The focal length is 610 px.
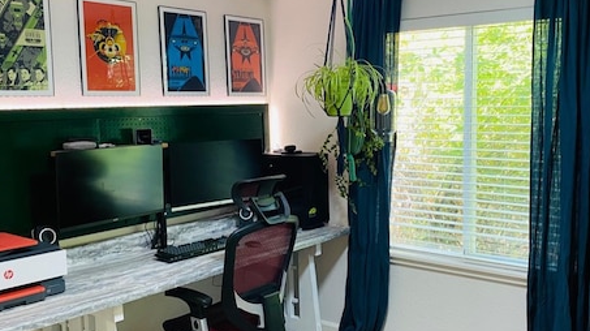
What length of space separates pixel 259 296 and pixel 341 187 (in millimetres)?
1039

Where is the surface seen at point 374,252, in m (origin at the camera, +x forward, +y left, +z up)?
(3.76, -0.49, -0.53)

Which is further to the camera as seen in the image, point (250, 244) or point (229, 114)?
point (229, 114)

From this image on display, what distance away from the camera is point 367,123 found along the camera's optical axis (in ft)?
11.7

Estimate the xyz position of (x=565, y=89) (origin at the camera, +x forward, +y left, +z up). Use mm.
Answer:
(2962, -1329, 374)

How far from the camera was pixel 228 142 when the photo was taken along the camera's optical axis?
3651 mm

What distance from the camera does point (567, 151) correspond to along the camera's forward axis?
9.75 feet

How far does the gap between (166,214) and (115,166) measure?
0.51m

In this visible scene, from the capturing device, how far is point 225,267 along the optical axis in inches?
111

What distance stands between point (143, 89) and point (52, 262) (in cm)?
123

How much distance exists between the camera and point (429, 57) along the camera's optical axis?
11.7 ft

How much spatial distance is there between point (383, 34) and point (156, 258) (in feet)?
5.91

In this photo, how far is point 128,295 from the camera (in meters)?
2.62

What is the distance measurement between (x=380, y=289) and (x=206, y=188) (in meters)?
1.25

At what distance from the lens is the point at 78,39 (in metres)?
3.13

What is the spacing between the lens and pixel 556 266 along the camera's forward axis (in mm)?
3058

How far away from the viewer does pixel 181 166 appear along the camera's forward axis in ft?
11.3

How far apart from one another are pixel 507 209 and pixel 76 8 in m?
2.49

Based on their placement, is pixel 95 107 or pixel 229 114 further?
pixel 229 114

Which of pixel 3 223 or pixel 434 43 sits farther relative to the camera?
pixel 434 43

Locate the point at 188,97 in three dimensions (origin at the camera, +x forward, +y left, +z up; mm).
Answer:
(3696, 634, 406)
